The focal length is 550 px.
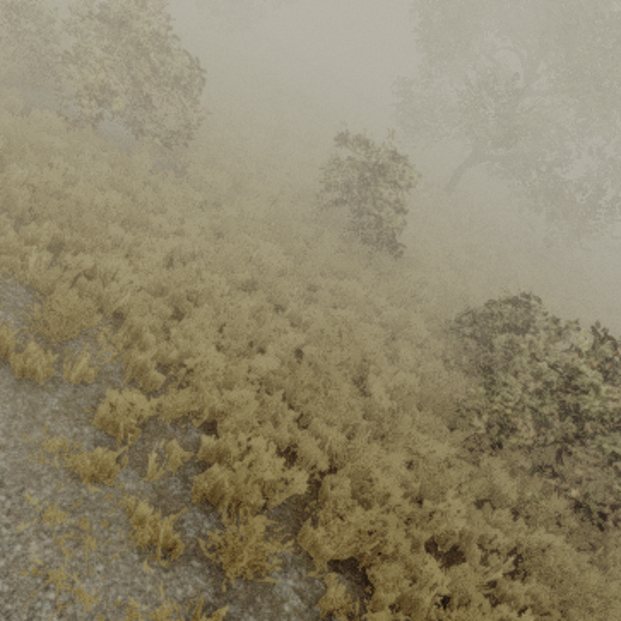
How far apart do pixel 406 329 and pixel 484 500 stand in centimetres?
388

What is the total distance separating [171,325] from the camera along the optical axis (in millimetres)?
8273

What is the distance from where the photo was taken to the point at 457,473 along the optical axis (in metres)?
8.10

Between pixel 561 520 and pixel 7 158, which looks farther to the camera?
pixel 7 158

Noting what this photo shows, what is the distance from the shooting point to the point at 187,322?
8.11 m

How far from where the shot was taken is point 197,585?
506cm

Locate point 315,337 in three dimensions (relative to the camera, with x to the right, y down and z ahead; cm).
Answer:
(7, 45, 956)

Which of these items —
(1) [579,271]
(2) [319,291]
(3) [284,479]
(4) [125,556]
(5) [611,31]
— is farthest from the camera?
(1) [579,271]

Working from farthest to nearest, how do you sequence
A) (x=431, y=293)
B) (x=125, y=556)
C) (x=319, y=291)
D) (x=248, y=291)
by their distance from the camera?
1. (x=431, y=293)
2. (x=319, y=291)
3. (x=248, y=291)
4. (x=125, y=556)

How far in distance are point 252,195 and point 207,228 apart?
137 inches

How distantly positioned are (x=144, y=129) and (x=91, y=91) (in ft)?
7.92

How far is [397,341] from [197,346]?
4563mm

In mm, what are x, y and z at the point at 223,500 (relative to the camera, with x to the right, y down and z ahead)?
(-918, 1958, 5764)

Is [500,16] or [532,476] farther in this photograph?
[500,16]

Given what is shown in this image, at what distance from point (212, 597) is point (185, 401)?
87.9 inches

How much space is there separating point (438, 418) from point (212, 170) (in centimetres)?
848

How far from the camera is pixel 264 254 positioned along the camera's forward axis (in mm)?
11188

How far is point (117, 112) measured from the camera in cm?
1482

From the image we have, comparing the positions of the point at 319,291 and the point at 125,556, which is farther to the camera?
the point at 319,291

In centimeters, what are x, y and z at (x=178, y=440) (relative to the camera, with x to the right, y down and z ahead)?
(-154, 149, 637)

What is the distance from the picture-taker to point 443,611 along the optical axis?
5.89 metres

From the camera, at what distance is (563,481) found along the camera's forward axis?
349 inches

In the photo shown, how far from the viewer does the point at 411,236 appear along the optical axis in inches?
663
